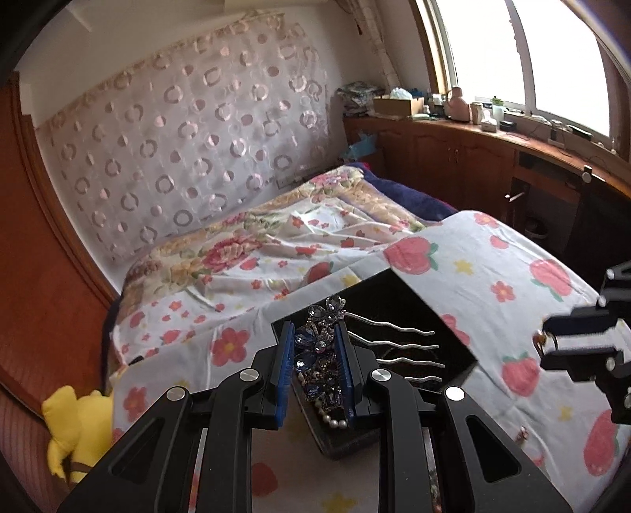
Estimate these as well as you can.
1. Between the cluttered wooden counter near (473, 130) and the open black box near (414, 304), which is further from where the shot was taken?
cluttered wooden counter
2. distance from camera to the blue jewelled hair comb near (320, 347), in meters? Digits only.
0.125
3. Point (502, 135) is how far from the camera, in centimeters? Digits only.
84.6
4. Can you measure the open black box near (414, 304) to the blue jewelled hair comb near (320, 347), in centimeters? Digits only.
11.7
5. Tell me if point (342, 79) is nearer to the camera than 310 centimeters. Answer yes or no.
yes
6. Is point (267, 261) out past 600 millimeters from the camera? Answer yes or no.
yes
